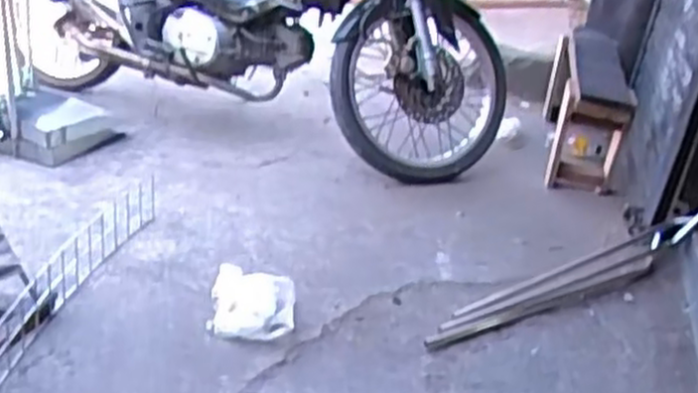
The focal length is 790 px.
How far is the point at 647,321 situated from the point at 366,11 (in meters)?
1.059

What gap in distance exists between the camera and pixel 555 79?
272.3cm

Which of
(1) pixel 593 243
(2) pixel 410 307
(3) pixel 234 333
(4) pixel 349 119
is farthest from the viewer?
(4) pixel 349 119

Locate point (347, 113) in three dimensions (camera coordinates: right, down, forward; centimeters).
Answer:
(-0.5, -23.0, 218.5)

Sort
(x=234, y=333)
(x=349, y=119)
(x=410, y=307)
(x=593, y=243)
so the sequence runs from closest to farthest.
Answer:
(x=234, y=333), (x=410, y=307), (x=593, y=243), (x=349, y=119)

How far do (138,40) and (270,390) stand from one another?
1362mm

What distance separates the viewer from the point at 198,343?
4.786 ft

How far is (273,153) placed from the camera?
7.674 ft

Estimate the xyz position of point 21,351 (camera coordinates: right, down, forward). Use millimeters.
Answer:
(-566, 269, 1366)

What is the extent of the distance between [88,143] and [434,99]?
38.63 inches

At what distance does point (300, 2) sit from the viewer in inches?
86.96

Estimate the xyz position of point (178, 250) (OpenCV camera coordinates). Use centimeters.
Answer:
(-37.4, 11.9, 173.0)

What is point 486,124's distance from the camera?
2273mm

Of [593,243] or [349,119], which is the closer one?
[593,243]

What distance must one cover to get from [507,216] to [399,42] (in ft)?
1.828

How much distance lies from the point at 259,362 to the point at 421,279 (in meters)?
0.457

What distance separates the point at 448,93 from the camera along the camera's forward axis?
7.247 ft

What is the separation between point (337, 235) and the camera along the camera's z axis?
1864 mm

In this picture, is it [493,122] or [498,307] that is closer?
[498,307]

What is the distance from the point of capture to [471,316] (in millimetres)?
1609

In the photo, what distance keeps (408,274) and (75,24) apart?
4.417 feet

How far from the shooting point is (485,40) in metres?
2.220

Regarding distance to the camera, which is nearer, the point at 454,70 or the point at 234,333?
the point at 234,333
